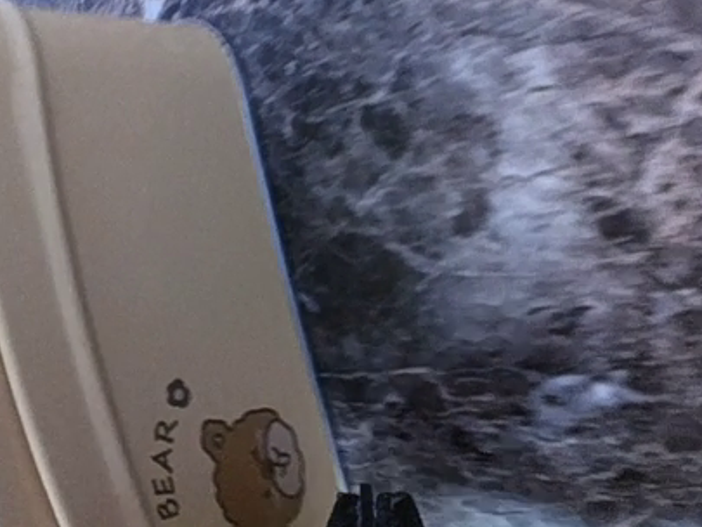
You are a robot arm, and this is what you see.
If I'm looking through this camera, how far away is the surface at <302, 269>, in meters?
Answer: The surface at <302, 269> is at a depth of 0.112 meters.
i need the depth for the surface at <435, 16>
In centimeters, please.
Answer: From the viewpoint of this photo, the surface at <435, 16> is 8.7 centimeters away.
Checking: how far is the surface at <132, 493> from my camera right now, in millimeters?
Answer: The range from the camera to the surface at <132, 493> is 79 millimeters.
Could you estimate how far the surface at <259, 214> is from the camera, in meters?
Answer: The surface at <259, 214> appears at a camera distance of 0.109 meters.
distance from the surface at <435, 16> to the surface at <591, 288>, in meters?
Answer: The straight-line distance between the surface at <435, 16> and the surface at <591, 288> is 0.048 meters.
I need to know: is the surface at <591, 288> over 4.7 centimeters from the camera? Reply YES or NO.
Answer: YES
